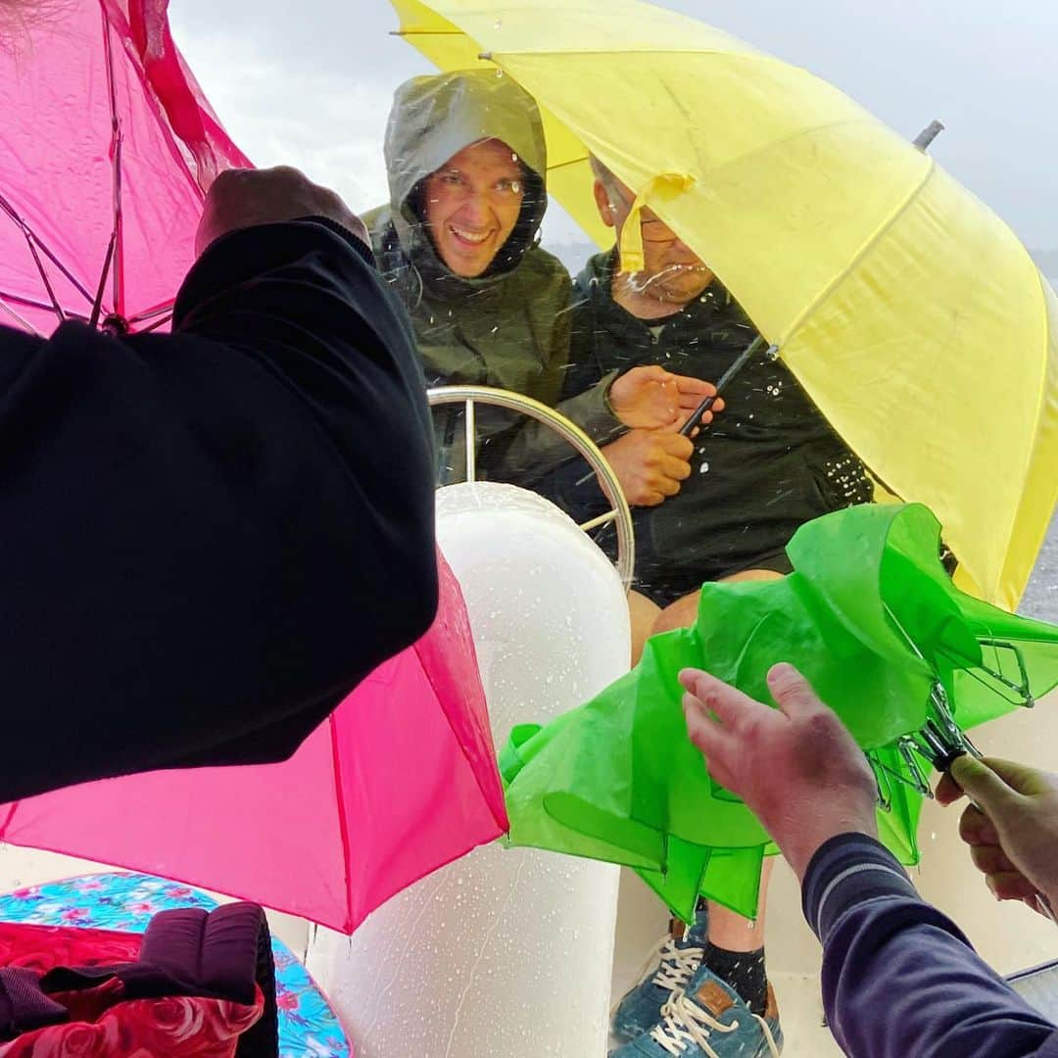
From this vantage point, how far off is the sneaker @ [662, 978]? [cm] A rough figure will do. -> 175 cm.
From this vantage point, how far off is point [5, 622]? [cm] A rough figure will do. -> 92 cm.
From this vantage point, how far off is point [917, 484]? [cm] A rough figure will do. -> 151 cm.
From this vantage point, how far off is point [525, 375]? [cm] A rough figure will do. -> 178 cm.
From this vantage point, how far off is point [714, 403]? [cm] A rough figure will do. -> 179 cm.
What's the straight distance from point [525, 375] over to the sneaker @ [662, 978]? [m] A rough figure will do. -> 0.68 m.
